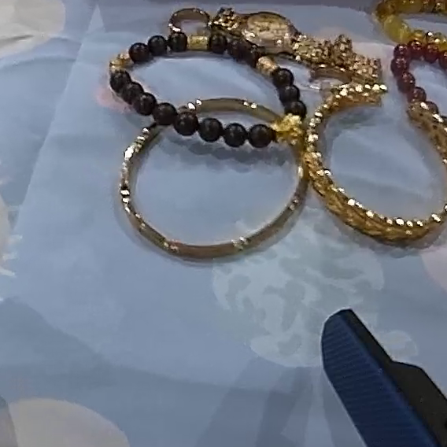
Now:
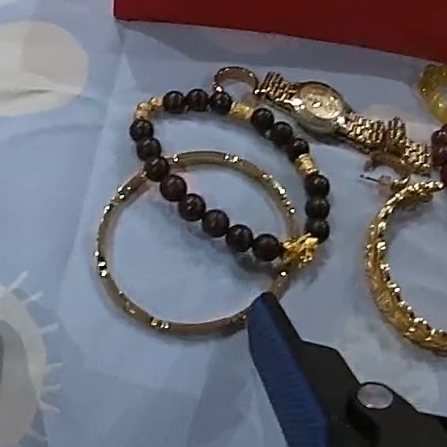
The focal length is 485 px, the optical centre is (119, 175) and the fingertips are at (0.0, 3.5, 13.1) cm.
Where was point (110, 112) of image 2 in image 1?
[83, 48]
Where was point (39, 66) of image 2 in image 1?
[26, 19]
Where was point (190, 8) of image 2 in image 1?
out of view
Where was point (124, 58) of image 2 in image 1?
[98, 8]
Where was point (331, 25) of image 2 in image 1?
out of view
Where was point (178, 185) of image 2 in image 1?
[149, 99]
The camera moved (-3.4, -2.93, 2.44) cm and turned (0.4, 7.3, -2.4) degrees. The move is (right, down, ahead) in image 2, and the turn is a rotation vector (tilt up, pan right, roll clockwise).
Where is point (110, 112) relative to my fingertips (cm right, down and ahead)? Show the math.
Match in image 1: (83, 48)
Lens distortion: small
With the camera's turn undone = (83, 48) rotated by (-0.4, -7.3, 2.4) degrees = (25, 47)
Parallax in x = 25 - 110 = -85 px
Pixels from centre = 25 - 119 = -94 px
Depth = (focal length * move right - pixels from centre * move ahead) / parallax = (485 * (-3.4) - (-94) * 2.44) / (-85) = (-1649 - (-229.36)) / (-85) = -1419.64 / (-85) = 16.7 cm
Right of the camera = (x - centre x) * depth / focal length = (110 - 119) * 16.7 / 485 = -0.3 cm
Down from the camera = (y - centre y) * depth / focal length = (112 - 175) * 16.7 / 485 = -2.2 cm
From the fingertips = (right, down, depth) - fingertips = (-0.3, -2.2, 16.7) - (0.0, 3.5, 13.1) = (-0.3, -5.7, 3.6) cm
Is that point where the fingertips would close? no
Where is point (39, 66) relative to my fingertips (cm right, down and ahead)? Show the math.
Match in image 1: (26, 19)
Lens distortion: large, but it mostly cancels out here
With the camera's turn undone = (26, 19) rotated by (-0.4, -7.3, 2.4) degrees = (-33, 13)
Parallax in x = -33 - 39 = -72 px
Pixels from centre = -33 - 119 = -152 px
Depth = (focal length * move right - pixels from centre * move ahead) / parallax = (485 * (-3.4) - (-152) * 2.44) / (-72) = (-1649 - (-370.88)) / (-72) = -1278.12 / (-72) = 17.8 cm
Right of the camera = (x - centre x) * depth / focal length = (39 - 119) * 17.8 / 485 = -2.9 cm
Down from the camera = (y - centre y) * depth / focal length = (66 - 175) * 17.8 / 485 = -4.0 cm
From the fingertips = (right, down, depth) - fingertips = (-2.9, -4.0, 17.8) - (0.0, 3.5, 13.1) = (-2.9, -7.5, 4.7) cm
Is that point where the fingertips would close? no
